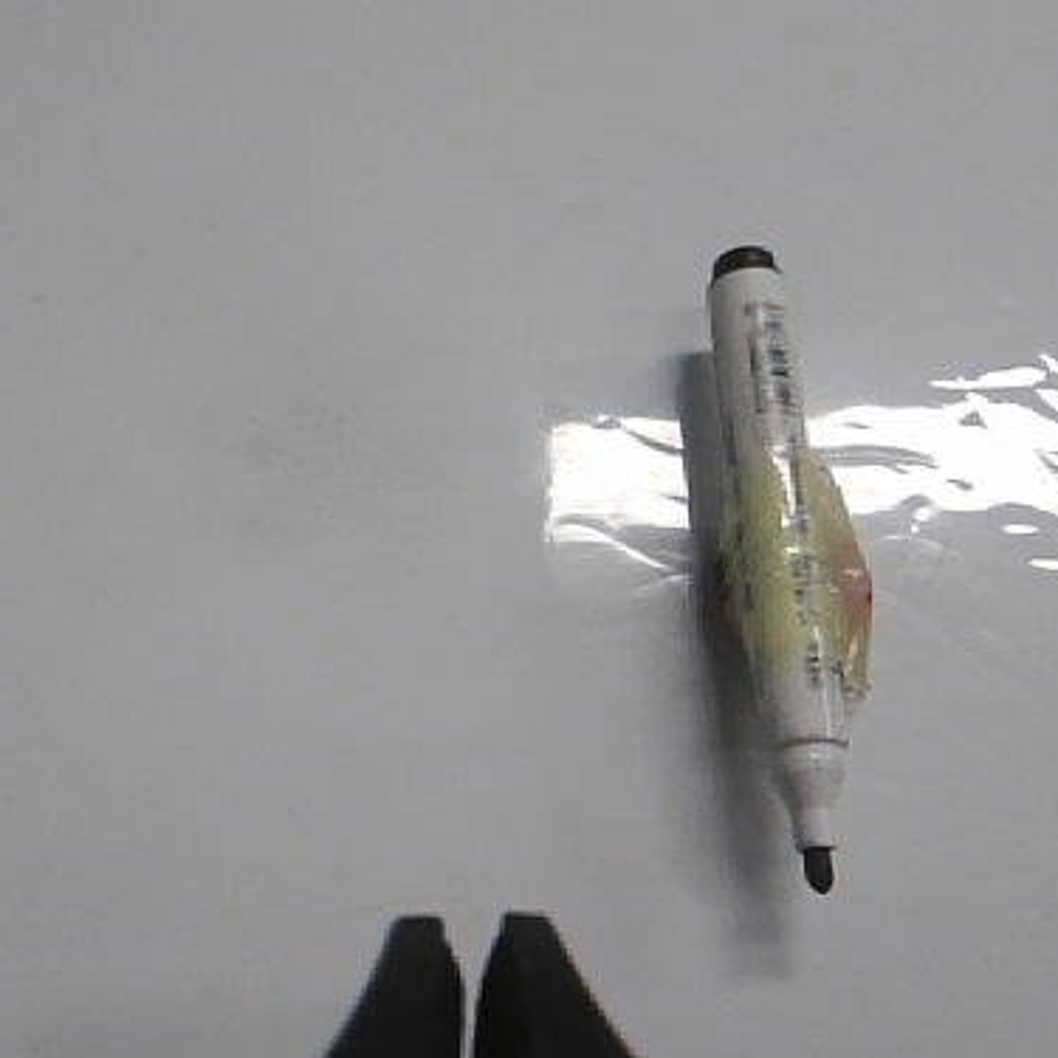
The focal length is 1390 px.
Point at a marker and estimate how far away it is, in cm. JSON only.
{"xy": [791, 562], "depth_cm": 25.6}
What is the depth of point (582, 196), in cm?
31.5
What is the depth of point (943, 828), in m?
0.265
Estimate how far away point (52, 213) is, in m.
0.311
